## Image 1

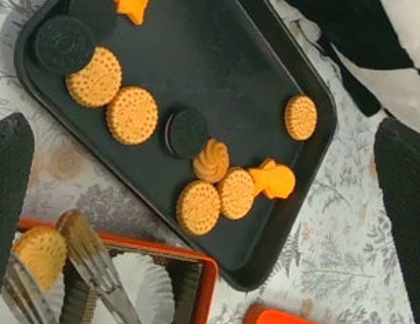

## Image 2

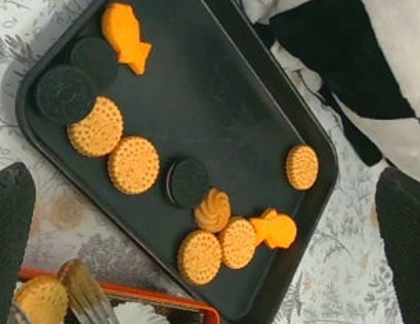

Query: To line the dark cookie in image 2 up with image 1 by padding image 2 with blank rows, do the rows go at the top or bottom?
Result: bottom
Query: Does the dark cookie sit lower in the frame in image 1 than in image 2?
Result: no
